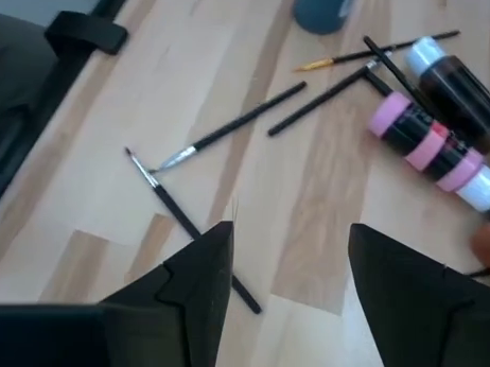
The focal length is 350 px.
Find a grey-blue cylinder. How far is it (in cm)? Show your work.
Pixel: (325, 1)
Edges: (293, 10), (350, 10)
Span in pixels = 350 - 293 = 57 px
True span ≈ 4.8 cm
Depth = focal length × true span / span in pixels = 350 × 4.8 / 57 = 29.5 cm
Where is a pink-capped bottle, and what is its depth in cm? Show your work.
Pixel: (440, 155)
Edges: (425, 173), (455, 134)
Span in pixels = √((455 - 425)² + (173 - 134)²) = 49 px
True span ≈ 3.3 cm
Depth = focal length × true span / span in pixels = 350 × 3.3 / 49 = 23.6 cm
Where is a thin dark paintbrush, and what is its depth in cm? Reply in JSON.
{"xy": [188, 225], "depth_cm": 22.4}
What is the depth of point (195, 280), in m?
0.07
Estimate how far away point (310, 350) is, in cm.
20.4
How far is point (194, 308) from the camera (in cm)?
6.5
